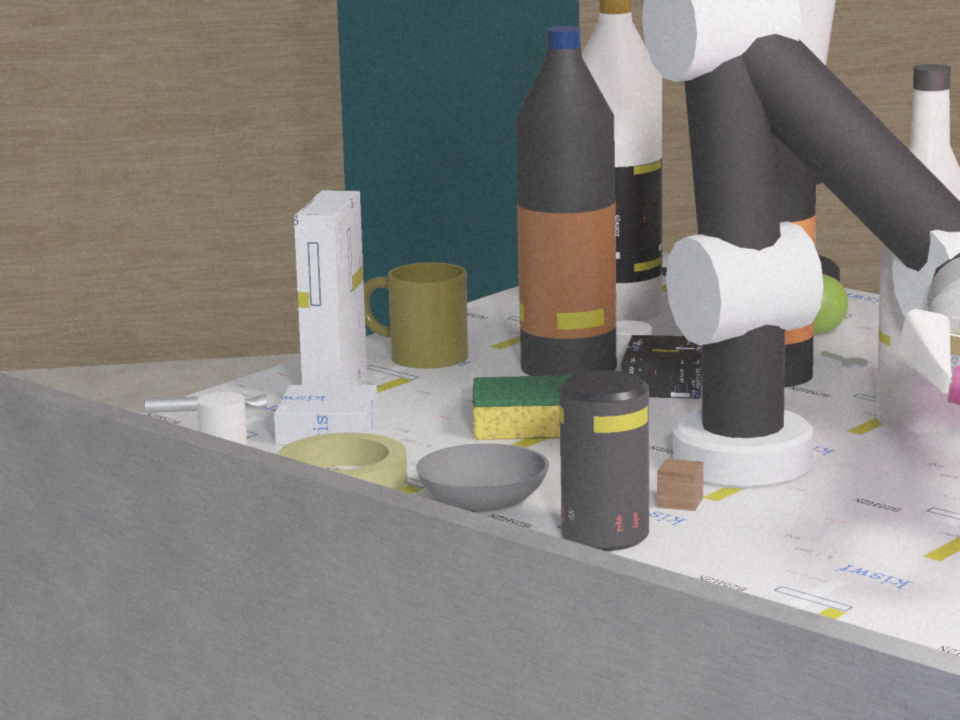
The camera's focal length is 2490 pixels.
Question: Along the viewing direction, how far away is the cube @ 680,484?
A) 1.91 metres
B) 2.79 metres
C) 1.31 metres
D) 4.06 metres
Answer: A)

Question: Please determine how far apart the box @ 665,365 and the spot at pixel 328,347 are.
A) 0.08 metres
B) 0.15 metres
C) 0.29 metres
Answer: C)

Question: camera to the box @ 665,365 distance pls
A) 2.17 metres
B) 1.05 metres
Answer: A)

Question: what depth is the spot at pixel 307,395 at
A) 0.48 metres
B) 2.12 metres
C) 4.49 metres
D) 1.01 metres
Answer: B)

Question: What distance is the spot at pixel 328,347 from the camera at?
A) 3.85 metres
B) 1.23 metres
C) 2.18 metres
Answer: C)

